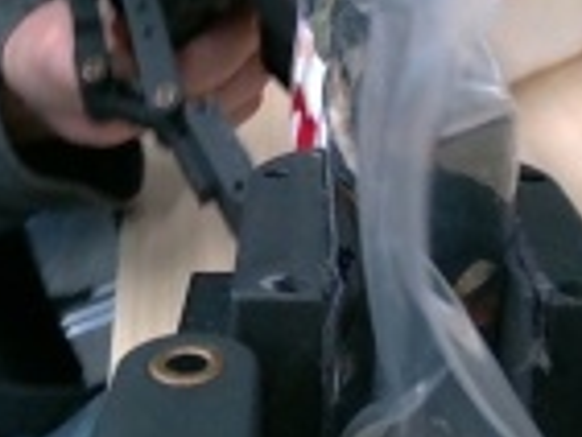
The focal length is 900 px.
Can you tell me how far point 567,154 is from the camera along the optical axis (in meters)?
0.337

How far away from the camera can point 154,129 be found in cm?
24.2

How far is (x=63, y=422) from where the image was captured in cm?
47.2

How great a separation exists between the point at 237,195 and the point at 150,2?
7.3cm

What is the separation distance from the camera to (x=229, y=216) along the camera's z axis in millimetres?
229

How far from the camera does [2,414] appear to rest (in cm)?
46.4

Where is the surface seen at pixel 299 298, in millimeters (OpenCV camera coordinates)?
(1, 7, 78)

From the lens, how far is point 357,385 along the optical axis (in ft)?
0.270

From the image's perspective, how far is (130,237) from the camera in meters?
0.423

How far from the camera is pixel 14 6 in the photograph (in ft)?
1.188

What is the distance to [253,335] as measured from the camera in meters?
0.079

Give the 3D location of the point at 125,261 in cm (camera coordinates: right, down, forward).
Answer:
(-7.4, 1.9, 40.9)

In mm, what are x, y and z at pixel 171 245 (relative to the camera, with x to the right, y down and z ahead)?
(-53, 11, 403)
